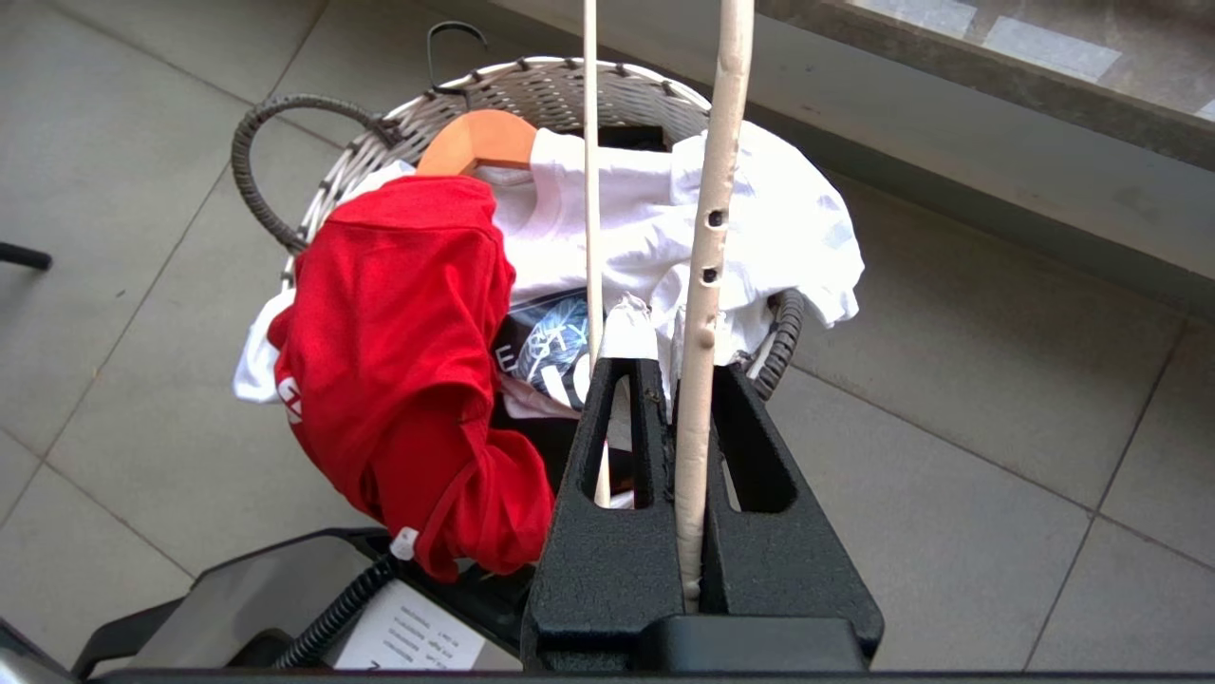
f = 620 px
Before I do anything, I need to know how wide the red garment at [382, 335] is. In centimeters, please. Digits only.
12.2

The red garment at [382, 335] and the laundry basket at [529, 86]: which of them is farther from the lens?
laundry basket

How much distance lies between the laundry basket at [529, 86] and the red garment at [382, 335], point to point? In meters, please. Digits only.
0.241

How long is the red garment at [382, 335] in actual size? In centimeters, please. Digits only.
26.5

